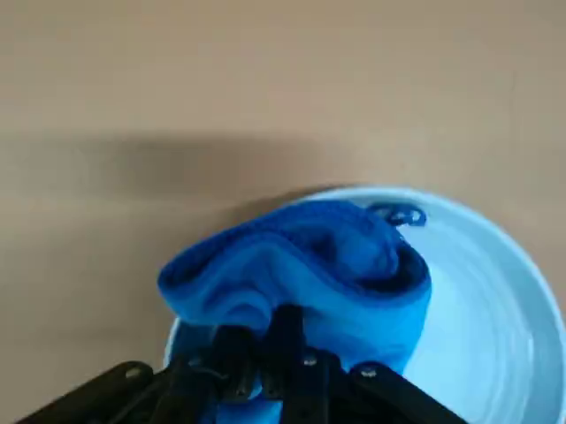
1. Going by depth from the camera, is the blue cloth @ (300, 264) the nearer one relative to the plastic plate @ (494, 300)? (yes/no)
yes
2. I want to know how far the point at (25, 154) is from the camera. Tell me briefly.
171 millimeters, roughly.
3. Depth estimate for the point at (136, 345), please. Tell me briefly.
I'd estimate 186 millimeters.
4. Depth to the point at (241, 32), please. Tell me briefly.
It's about 166 millimeters away.
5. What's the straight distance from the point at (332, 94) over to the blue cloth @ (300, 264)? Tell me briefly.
About 89 millimeters apart.
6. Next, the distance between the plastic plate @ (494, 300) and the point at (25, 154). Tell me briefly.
Straight line: 251 millimeters.
